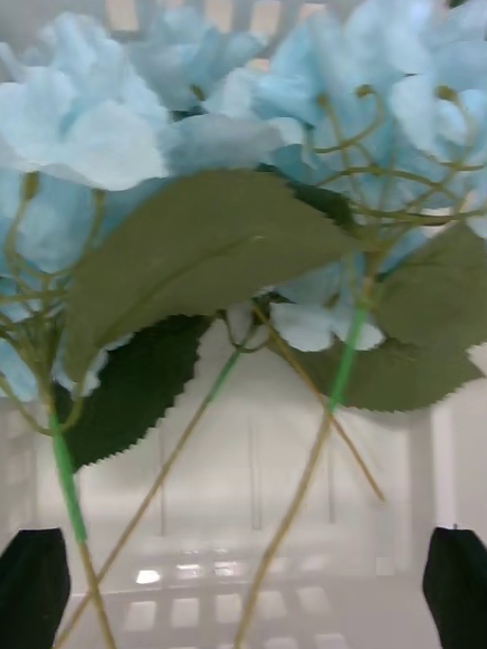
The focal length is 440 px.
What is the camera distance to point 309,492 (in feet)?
0.907

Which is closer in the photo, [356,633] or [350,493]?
[356,633]

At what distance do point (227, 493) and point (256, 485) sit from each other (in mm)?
19

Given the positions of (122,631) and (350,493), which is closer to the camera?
(122,631)

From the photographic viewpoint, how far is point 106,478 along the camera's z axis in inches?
10.65

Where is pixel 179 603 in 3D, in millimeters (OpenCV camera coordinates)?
(-38, 166, 257)

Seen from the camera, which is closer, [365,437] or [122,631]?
[122,631]

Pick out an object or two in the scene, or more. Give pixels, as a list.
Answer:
- blue flowers (207, 114)

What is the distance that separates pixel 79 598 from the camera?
0.260m

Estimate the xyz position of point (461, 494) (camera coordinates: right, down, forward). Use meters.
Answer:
(0.146, 0.114, 0.288)

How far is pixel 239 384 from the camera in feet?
0.917

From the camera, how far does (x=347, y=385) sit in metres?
0.278

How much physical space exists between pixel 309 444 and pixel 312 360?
0.054 m

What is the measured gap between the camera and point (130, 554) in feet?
0.875

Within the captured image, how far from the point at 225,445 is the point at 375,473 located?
0.325ft

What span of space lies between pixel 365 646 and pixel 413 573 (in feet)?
0.230

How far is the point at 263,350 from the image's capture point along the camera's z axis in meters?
0.283

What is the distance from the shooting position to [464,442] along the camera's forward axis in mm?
290
